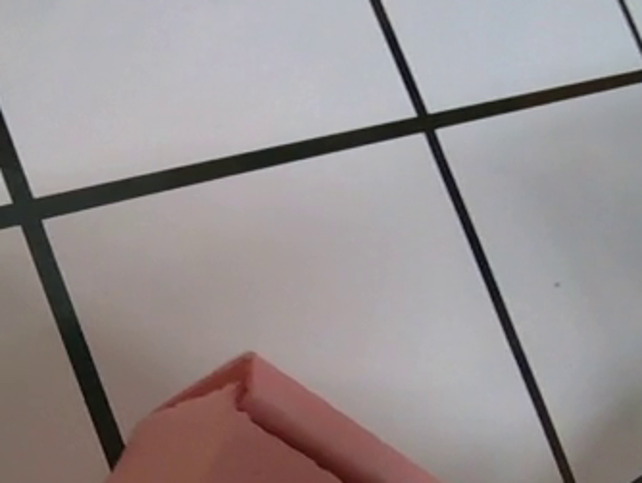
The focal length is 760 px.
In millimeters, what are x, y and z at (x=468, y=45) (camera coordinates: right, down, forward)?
(36, -49, 207)

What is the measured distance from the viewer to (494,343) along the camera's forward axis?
0.18 m

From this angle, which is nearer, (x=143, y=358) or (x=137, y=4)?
(x=143, y=358)

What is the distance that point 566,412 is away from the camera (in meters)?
0.19

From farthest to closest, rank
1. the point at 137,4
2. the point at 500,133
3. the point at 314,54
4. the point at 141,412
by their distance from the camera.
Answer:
1. the point at 500,133
2. the point at 314,54
3. the point at 137,4
4. the point at 141,412

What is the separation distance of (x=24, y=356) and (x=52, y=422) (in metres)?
0.01

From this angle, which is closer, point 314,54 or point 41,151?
point 41,151

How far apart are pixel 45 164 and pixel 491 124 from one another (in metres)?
0.12

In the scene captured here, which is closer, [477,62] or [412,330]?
[412,330]

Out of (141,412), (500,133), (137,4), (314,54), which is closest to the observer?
(141,412)

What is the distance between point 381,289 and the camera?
0.17 meters

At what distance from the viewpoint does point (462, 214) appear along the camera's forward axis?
18.7 cm

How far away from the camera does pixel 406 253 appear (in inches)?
6.82

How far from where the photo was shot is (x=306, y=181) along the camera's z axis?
164mm

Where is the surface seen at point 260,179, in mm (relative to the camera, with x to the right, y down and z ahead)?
(-13, -12, 157)

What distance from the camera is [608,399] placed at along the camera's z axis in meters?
0.20

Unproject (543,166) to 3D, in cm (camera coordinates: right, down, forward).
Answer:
(5.6, -1.9, 20.9)

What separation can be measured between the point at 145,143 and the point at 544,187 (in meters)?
0.11

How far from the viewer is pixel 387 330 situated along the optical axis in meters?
0.16

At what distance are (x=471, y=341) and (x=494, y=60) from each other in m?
0.08

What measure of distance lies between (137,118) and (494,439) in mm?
103

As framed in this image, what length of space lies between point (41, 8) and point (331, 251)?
0.07 metres

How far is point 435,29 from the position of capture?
202mm
